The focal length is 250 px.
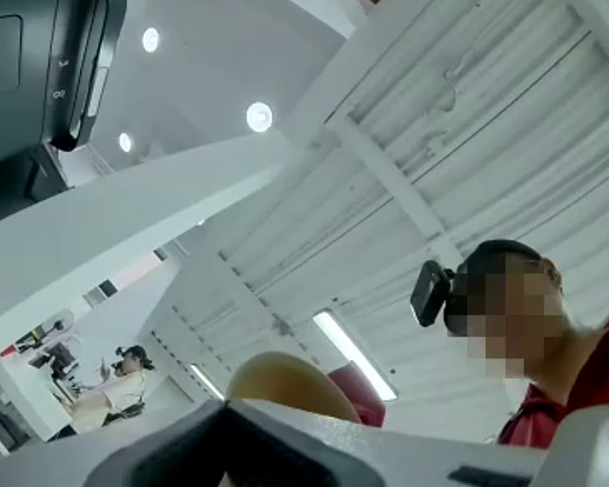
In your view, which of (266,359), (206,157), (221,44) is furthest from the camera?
(221,44)

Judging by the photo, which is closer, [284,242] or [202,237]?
[284,242]

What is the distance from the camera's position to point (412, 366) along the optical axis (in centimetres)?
244.0

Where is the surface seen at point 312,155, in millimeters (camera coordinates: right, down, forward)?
(83, -678, 1992)

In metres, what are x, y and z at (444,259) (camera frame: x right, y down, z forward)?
(1.059, 0.097, 1.918)

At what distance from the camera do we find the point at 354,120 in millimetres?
1773

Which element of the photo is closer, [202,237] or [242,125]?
[242,125]

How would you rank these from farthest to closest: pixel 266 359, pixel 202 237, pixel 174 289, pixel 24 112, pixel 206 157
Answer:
pixel 174 289 > pixel 202 237 > pixel 206 157 > pixel 24 112 > pixel 266 359

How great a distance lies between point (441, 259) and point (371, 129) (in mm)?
1050

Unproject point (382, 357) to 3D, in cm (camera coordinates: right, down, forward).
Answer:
(86.3, 114.5, 253.9)

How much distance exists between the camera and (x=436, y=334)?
2.213 meters

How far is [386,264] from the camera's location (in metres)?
2.150

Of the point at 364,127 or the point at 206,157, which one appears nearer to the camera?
the point at 206,157

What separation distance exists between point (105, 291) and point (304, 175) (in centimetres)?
449.4

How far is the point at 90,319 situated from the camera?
3439 millimetres

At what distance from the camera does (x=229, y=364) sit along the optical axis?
3796 millimetres

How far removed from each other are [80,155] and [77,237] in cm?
458.4

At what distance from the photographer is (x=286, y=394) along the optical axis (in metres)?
0.130

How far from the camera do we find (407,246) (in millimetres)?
2020

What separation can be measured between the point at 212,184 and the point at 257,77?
5.937ft

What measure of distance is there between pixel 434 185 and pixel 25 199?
2.175 m

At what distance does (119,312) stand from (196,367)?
191.4cm

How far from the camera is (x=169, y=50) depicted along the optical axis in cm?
220.8
